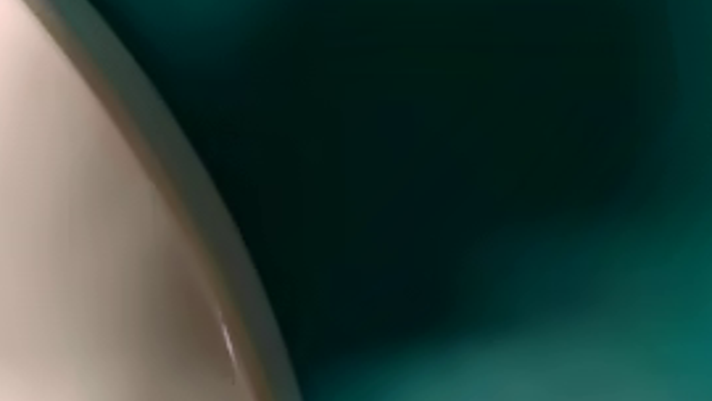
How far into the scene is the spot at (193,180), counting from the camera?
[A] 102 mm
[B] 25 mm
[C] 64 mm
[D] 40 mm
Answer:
A
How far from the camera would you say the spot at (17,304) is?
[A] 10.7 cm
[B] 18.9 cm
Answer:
A
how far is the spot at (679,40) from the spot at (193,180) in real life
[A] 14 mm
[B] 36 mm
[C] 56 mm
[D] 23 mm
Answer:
C
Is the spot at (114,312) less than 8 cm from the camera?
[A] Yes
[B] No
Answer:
B
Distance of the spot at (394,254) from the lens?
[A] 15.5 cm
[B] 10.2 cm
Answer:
B
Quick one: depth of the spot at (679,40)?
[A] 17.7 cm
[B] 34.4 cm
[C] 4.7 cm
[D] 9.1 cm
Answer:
D
